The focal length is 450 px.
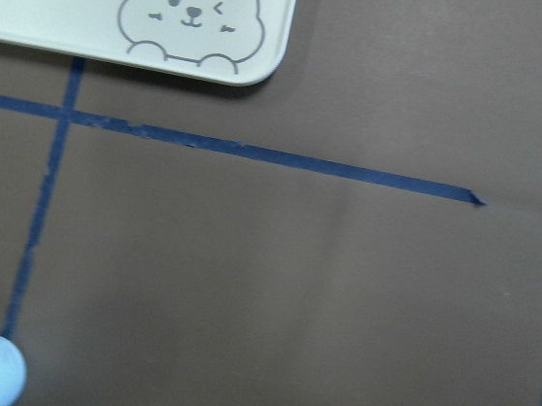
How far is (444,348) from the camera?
12.83 inches

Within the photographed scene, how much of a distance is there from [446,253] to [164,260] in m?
0.21

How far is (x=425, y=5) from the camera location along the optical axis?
1.142 feet

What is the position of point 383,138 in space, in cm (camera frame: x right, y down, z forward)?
(8.5, -4.9, 33.9)

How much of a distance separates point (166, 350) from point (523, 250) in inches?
10.74

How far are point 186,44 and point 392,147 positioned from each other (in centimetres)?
17.5

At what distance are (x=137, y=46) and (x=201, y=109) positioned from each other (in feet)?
0.23

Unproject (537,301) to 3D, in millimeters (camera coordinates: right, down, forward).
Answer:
(196, 73, 328)

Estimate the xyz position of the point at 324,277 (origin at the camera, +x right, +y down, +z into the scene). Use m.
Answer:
(0.040, 0.055, 0.331)

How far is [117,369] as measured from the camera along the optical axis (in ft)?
1.07

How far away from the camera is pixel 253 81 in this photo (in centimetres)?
33.5

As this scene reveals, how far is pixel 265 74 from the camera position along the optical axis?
0.34m

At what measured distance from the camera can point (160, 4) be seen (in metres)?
0.35

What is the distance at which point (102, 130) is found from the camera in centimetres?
34.1

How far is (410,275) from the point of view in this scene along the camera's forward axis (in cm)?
33.1

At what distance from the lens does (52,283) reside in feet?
1.09

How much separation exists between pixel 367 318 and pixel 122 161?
21.6 cm

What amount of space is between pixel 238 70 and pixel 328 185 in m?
0.11
